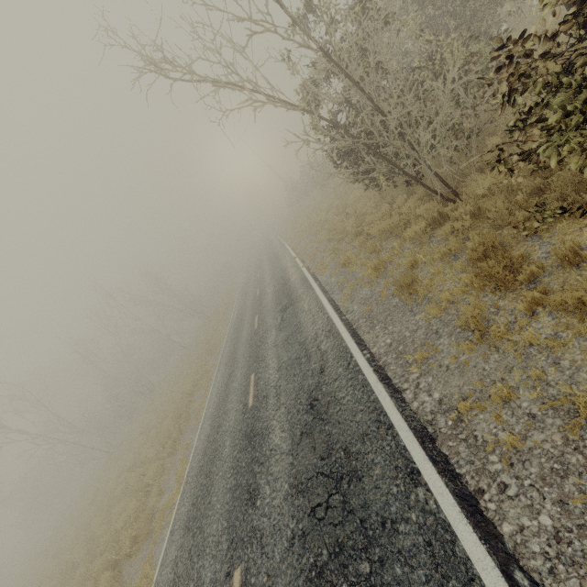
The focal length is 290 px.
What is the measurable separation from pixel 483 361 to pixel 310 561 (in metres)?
3.54

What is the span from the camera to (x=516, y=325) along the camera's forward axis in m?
3.99

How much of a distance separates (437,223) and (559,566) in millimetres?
6598

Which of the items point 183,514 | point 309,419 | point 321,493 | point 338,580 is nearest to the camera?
point 338,580

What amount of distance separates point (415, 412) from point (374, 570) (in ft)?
6.31

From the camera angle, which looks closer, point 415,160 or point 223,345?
point 415,160

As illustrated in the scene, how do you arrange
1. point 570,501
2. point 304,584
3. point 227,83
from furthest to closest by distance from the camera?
point 227,83 → point 304,584 → point 570,501

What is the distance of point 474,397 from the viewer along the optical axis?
12.5 ft

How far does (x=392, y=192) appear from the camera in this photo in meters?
10.9

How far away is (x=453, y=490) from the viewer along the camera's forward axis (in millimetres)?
3207

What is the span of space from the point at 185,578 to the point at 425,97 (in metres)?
12.6

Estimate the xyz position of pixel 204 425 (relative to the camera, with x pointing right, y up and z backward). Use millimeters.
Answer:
(-3490, -5136, -11453)

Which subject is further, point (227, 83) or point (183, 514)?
point (183, 514)

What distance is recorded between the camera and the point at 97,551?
38.8 ft

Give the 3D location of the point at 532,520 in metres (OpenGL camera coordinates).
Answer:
(2.16, -2.05, -2.65)

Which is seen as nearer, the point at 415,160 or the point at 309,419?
the point at 309,419

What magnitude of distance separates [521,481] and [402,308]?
12.3 feet

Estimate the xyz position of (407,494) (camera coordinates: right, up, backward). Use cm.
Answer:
(137, -241, -351)

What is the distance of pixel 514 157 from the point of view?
4633 millimetres

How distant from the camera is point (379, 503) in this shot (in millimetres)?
3693

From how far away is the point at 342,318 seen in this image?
8.00 meters
